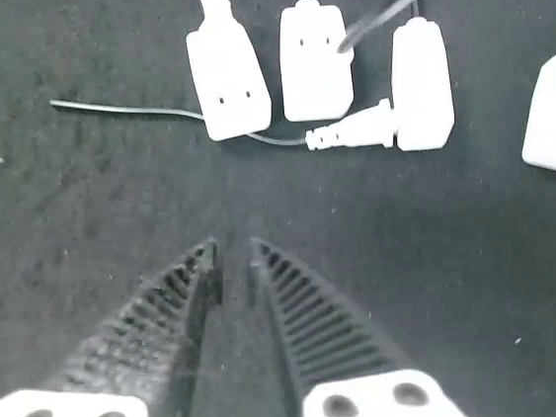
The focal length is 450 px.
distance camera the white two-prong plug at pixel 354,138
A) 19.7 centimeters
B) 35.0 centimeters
A
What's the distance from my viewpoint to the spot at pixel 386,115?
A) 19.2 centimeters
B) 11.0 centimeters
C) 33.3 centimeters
A
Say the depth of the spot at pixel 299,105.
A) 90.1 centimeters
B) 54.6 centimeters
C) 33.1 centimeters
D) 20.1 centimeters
D
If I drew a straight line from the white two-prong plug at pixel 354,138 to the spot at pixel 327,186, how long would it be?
2.4 centimeters
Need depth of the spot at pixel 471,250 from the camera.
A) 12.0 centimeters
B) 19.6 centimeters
B
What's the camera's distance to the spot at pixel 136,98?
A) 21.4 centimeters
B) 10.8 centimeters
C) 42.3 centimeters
A
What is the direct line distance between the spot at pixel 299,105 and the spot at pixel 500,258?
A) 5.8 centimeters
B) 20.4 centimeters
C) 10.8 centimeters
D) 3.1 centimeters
C
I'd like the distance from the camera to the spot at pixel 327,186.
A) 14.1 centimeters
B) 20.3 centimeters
B
